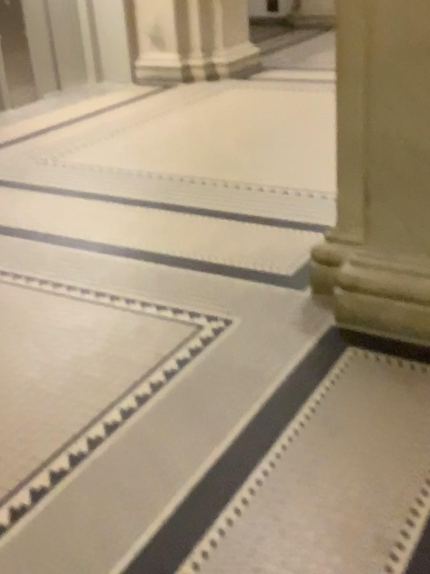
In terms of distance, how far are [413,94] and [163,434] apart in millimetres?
1330

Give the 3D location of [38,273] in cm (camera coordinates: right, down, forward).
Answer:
(-80, -6, 340)

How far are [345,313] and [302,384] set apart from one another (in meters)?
0.41

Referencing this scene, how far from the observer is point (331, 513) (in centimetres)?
193

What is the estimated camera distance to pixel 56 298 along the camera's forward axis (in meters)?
3.15

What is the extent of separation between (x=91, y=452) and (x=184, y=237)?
161cm

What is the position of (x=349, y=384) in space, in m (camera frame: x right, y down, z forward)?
(0.43, 0.31, 2.44)

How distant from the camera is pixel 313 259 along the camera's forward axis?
294 cm

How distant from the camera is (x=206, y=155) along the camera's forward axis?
4871 mm

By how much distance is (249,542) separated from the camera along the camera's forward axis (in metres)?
1.87

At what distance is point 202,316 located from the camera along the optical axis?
2.93 m

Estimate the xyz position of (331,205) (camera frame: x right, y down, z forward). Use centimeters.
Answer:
(61, -42, 387)

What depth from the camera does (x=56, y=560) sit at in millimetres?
1856

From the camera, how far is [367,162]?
8.56ft

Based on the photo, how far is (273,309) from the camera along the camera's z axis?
2943mm
